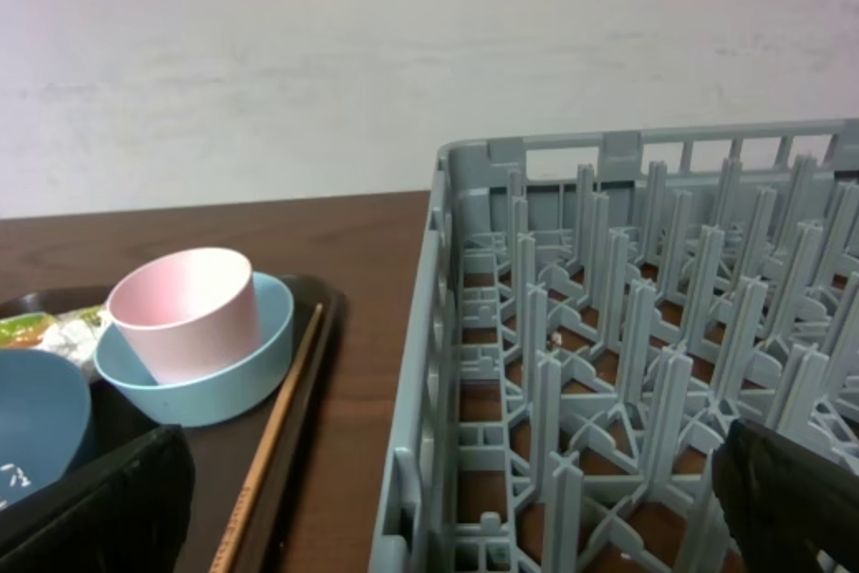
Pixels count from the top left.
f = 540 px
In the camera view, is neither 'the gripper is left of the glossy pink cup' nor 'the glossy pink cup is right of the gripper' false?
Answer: No.
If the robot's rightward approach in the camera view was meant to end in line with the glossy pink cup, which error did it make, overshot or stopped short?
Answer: Overshot.
